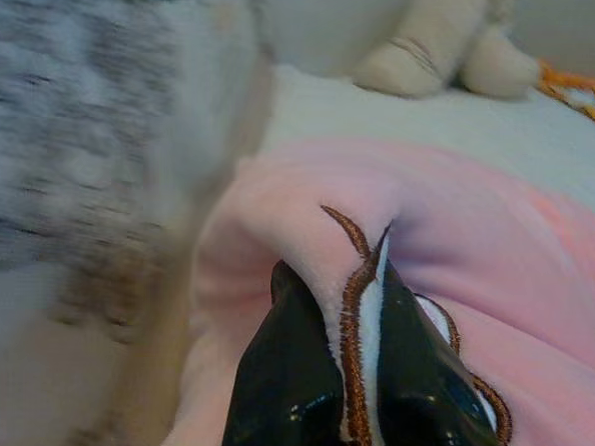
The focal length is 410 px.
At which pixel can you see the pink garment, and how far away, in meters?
(465,248), 0.118 meters

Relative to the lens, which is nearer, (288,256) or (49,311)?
(288,256)

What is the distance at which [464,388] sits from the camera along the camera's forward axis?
5.7cm

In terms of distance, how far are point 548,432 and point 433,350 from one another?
0.133 ft

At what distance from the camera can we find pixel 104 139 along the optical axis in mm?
244

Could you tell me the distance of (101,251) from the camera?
22.6 centimetres

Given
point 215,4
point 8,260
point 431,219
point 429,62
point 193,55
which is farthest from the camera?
point 429,62

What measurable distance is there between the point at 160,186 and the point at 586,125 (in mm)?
1077

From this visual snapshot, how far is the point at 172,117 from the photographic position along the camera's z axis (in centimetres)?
36.3

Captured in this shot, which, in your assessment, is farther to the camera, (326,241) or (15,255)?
(15,255)

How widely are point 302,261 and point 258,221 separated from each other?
0.02 meters

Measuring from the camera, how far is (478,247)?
0.12 m

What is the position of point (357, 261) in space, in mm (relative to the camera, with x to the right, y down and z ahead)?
(10, 7, 68)

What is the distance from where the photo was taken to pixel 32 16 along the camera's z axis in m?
0.19

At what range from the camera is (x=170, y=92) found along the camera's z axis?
362mm

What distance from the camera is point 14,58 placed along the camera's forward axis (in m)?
0.18

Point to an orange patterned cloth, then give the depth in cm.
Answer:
[584,88], 123.8 cm

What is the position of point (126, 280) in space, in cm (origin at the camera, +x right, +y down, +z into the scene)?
(-10.5, 3.6, 25.1)

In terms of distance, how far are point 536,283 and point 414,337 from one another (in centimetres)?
9.2
